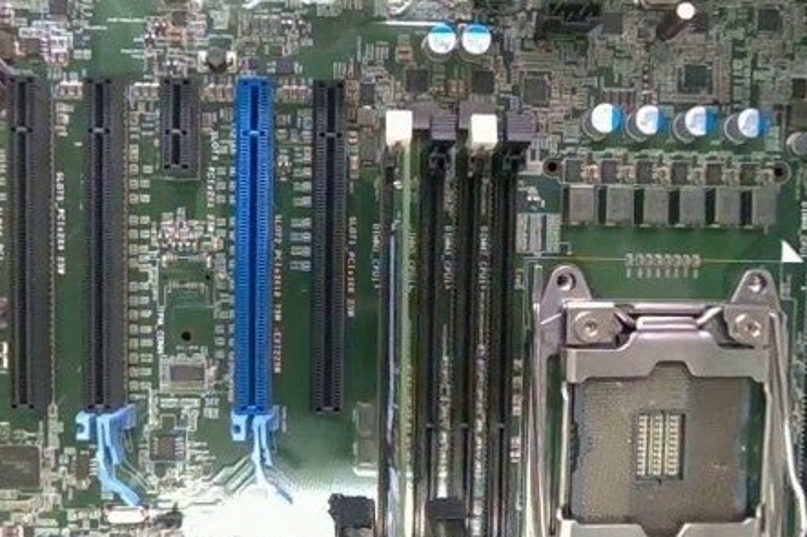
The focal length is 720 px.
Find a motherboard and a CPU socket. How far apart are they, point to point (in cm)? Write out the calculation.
Motherboard: pixel (255, 232), depth ≈ 19.4 cm
CPU socket: pixel (660, 470), depth ≈ 20.6 cm
Offset in the image plane ≈ 13.3 cm
Depth offset = 20.6 − 19.4 = 1.2 cm
Straight-line distance = √(offset in the image plane² + depth offset²) = √(13.3² + 1.2²) = 13.4 cm
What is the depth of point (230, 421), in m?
0.203
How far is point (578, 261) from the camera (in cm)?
20.4
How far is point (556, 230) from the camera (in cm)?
20.4
